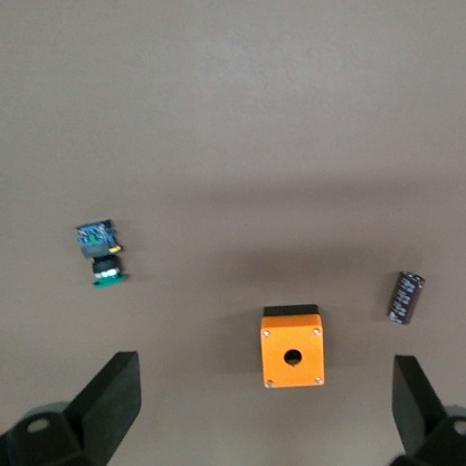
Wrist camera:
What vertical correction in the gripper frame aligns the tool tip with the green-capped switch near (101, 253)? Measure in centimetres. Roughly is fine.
It's 3 centimetres down.
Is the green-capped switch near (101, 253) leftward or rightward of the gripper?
Pretty sure it's left.
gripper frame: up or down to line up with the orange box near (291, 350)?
The gripper should go down.
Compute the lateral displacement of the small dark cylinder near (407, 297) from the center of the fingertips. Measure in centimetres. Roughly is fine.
Approximately 15 centimetres right.
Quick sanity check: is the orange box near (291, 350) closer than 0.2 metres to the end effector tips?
no
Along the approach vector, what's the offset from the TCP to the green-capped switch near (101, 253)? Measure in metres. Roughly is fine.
Approx. 0.35 metres.
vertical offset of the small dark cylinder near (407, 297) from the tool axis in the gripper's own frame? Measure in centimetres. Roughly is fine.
It's 9 centimetres down in the gripper's frame.
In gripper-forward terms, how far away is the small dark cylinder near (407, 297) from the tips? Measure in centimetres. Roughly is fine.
That'd be 36 centimetres.
